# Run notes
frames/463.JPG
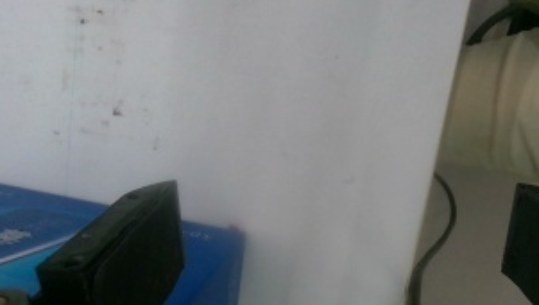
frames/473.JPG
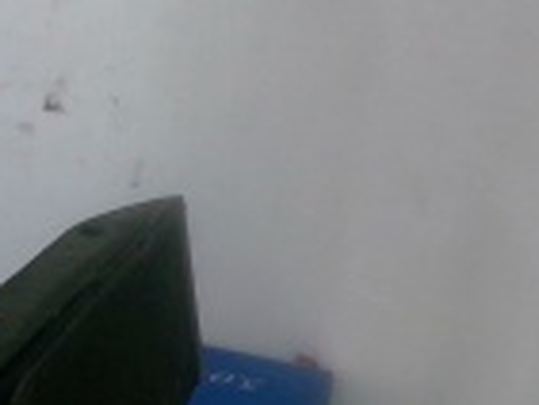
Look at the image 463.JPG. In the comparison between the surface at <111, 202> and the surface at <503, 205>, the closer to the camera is the surface at <111, 202>.
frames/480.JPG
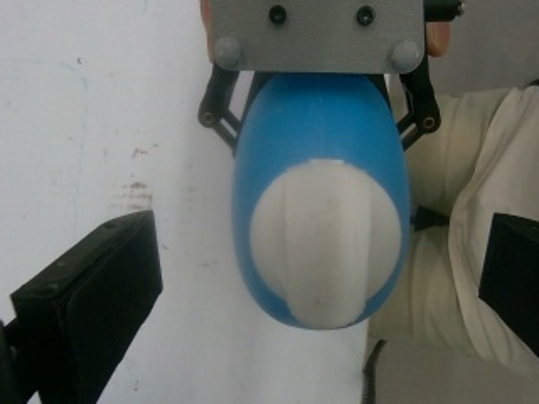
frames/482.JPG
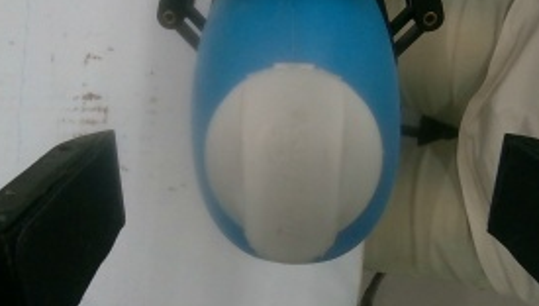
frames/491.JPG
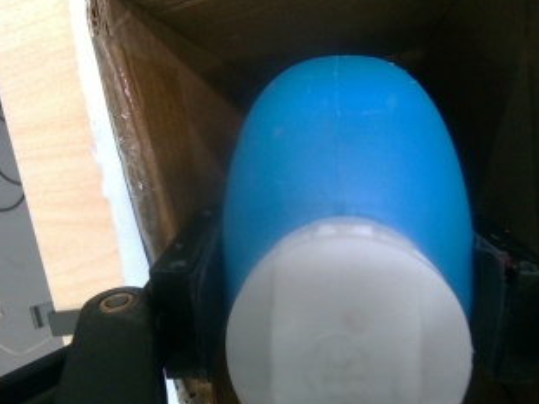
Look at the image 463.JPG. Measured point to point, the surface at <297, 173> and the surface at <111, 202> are 6.5 inches apart.
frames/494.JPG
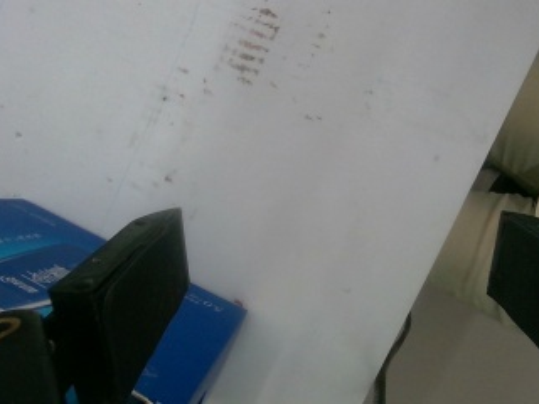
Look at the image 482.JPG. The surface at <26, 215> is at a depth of 2.6 inches.
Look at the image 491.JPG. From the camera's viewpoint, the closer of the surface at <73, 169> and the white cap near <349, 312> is the white cap near <349, 312>.
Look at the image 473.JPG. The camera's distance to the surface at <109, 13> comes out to 12.8 inches.
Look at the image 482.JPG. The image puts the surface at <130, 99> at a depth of 14.2 inches.
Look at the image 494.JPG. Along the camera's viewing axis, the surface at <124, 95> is 14.2 inches out.
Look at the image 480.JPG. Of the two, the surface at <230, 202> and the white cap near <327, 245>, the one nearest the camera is the white cap near <327, 245>.
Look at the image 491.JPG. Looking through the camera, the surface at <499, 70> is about 3.3 inches away.
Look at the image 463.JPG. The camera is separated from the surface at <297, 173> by 12.3 inches.
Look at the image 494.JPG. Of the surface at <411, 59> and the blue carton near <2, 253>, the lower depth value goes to the blue carton near <2, 253>.
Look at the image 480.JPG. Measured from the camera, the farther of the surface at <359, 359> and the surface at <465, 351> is the surface at <465, 351>.
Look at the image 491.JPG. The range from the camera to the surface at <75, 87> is 11.4 inches.
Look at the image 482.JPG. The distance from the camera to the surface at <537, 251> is 3.3 inches.
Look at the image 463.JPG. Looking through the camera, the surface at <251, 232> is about 12.8 inches away.
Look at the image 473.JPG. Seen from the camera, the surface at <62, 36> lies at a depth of 13.0 inches.
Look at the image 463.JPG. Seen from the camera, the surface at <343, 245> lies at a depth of 12.3 inches.
